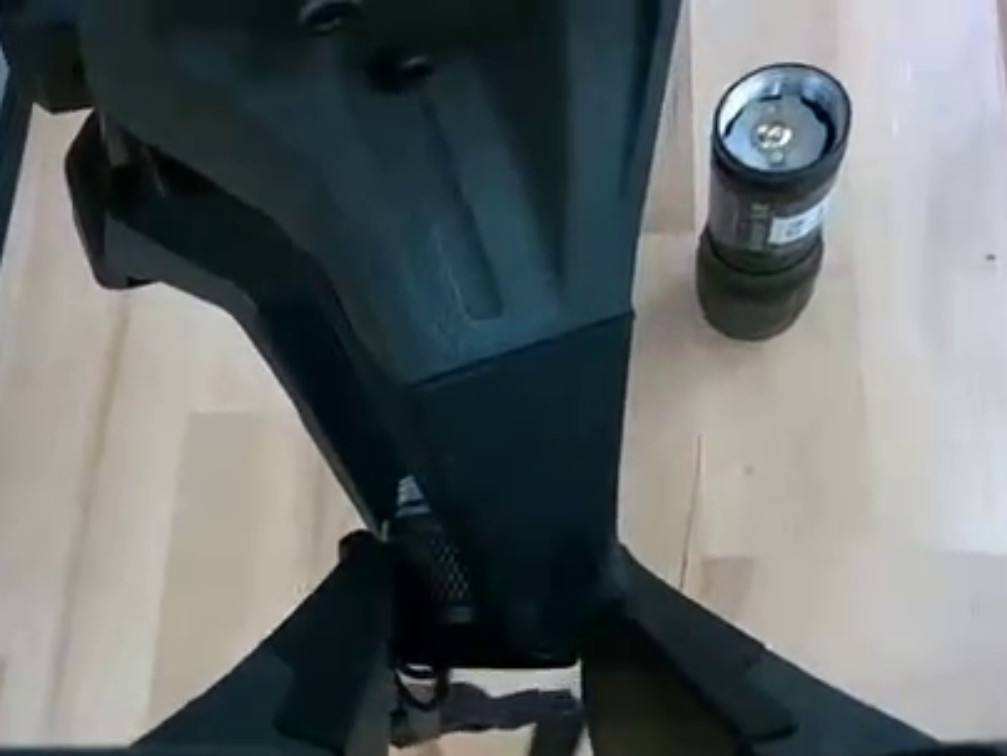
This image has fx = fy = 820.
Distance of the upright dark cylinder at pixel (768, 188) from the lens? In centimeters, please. 17.9 centimeters
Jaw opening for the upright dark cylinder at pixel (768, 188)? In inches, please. 1.1 inches
